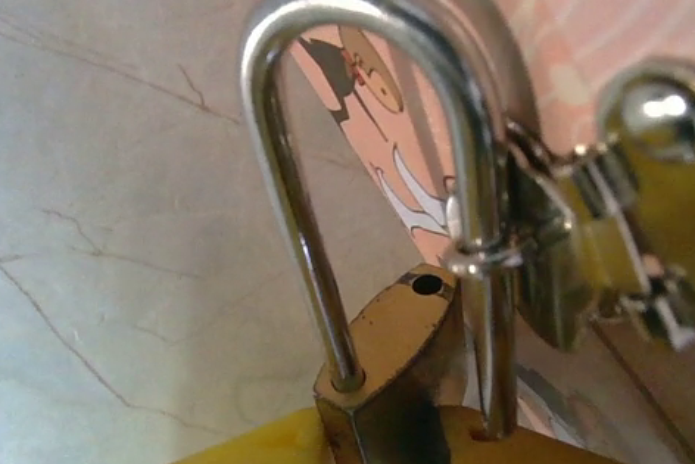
In the wrist camera image, what side-to-side and up-down translation aligns the tool tip with the padlock seen at (408, 332)? I need it in inches.
0.1 in right, 0.8 in up
What's the depth of the padlock seen at (408, 332) in this frame? I need it in inches.
approx. 3.3 in
